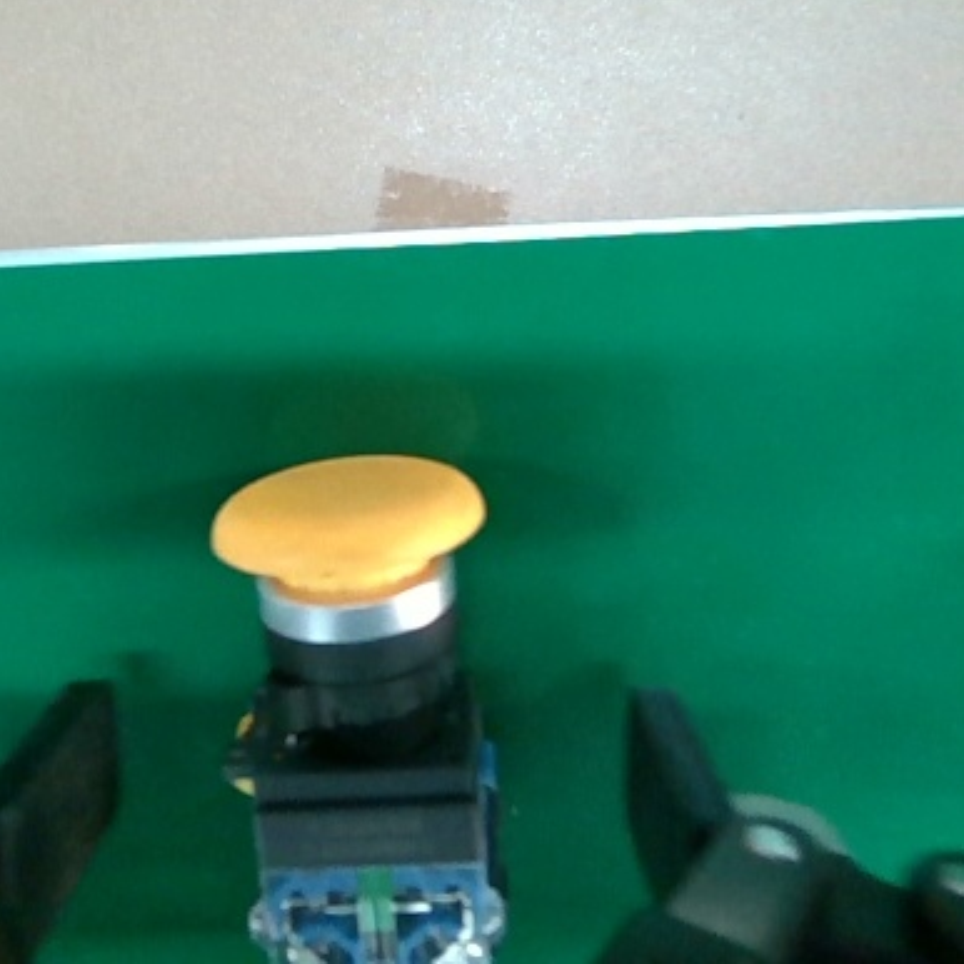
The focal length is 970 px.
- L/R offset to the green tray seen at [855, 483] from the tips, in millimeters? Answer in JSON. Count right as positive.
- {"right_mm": 76}
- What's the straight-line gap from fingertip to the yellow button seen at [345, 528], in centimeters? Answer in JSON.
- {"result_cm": 4.6}
